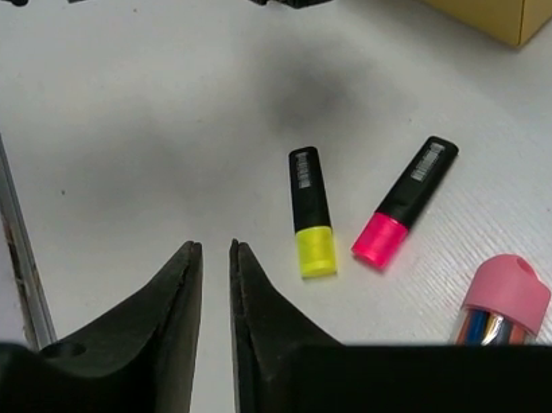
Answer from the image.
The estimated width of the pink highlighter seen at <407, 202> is 2.6 centimetres.
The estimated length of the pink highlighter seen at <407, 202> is 10.7 centimetres.
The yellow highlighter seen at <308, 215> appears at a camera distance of 38.9 centimetres.
